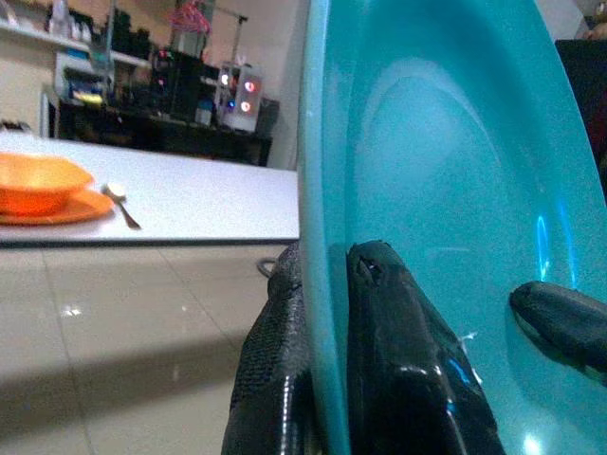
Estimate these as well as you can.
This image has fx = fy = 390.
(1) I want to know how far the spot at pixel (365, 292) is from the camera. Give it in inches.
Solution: 2.8
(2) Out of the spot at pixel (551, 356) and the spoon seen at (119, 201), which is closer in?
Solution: spot at pixel (551, 356)
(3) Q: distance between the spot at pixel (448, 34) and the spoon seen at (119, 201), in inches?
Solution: 25.9
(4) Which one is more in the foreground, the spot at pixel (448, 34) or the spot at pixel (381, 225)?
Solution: spot at pixel (381, 225)
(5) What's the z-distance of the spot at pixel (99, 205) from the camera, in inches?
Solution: 24.4
